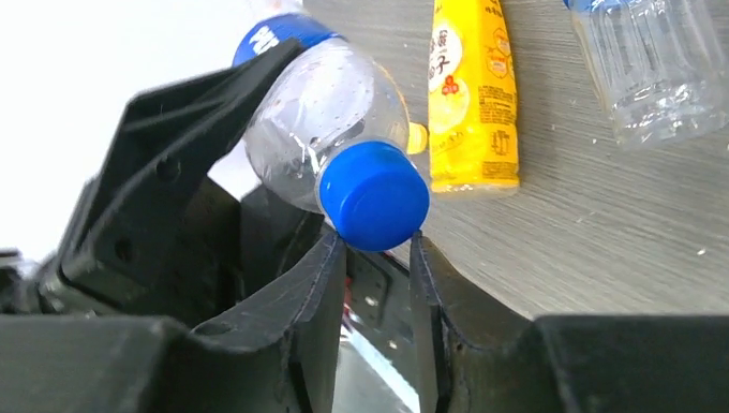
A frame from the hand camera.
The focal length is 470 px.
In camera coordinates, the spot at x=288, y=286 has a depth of 0.099m.
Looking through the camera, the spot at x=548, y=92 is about 0.339m away.
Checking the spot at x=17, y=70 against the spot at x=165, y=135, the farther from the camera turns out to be the spot at x=17, y=70.
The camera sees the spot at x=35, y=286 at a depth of 0.189m.
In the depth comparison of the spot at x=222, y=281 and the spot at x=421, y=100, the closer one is the spot at x=222, y=281.
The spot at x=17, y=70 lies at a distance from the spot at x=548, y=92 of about 0.637m.
